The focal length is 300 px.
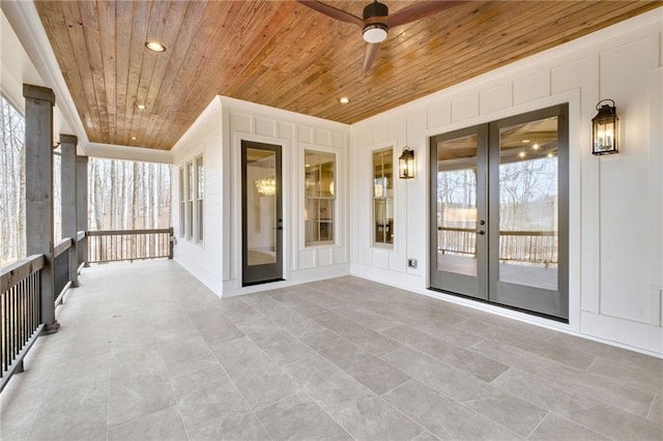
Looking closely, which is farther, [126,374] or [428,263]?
[428,263]

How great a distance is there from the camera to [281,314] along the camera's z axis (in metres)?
3.76

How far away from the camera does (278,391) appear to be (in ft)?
7.02

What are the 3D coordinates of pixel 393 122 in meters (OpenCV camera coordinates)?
(1.04, -1.64, 5.05)

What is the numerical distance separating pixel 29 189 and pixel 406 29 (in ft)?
13.4

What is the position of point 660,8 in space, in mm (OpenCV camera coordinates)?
(2804, -1806, 2562)

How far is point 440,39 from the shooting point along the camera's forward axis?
2.96 m

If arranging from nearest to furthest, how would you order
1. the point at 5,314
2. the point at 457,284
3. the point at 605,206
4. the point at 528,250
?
the point at 5,314
the point at 605,206
the point at 528,250
the point at 457,284

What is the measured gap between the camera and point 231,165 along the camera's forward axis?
15.1 feet

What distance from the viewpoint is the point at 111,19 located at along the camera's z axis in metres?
2.62

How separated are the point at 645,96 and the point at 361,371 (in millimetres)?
3476

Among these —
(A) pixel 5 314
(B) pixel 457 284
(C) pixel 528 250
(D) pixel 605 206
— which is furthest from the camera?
(B) pixel 457 284

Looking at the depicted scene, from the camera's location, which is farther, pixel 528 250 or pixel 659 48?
pixel 528 250

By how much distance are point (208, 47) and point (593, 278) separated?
4514 millimetres

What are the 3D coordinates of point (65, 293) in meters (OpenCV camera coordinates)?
(-4.08, 1.12, 4.62)

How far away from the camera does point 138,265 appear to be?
7.14 metres

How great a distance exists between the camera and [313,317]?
3.64 metres

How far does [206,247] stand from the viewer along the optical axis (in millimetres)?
5281

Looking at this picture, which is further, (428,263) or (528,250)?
(428,263)

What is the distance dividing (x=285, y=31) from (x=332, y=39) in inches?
17.7

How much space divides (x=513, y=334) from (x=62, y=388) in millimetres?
3920

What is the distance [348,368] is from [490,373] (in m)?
1.12

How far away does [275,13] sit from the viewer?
2.55 metres
